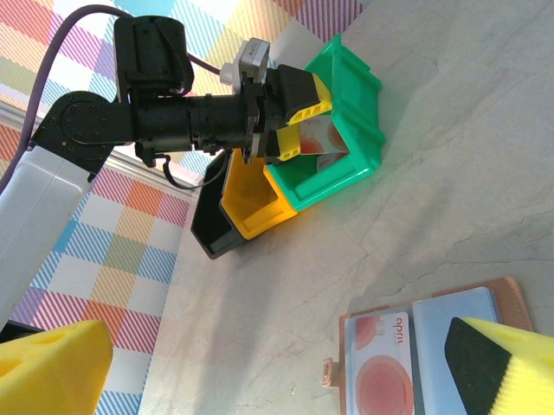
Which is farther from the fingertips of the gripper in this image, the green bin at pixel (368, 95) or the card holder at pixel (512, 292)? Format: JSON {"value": "green bin"}
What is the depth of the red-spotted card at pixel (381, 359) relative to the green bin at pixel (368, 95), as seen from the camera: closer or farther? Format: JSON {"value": "closer"}
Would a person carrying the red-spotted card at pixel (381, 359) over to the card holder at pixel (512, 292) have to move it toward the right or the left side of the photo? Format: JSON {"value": "right"}
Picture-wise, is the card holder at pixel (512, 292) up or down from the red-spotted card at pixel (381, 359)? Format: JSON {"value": "up"}
